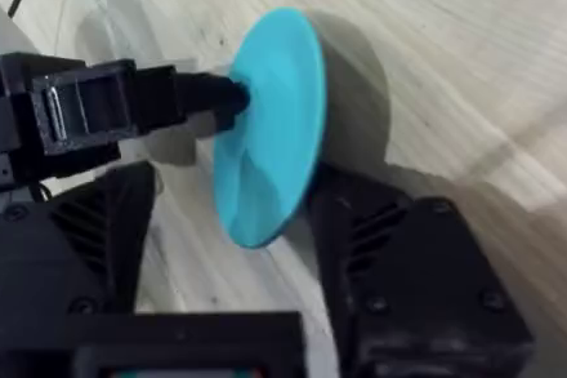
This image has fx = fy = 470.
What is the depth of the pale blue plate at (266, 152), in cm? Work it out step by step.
True size ≈ 11.1 cm
Edge pixels: (246, 247), (296, 11)
Size in pixels = √((296 − 246)² + (247 − 11)²) = 241 px
Distance from the camera = focal length × true size ÷ size in pixels = 470 × 11.1 ÷ 241 = 21.6 cm
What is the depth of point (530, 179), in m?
0.166
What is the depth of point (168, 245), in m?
0.332
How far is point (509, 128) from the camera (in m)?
0.170
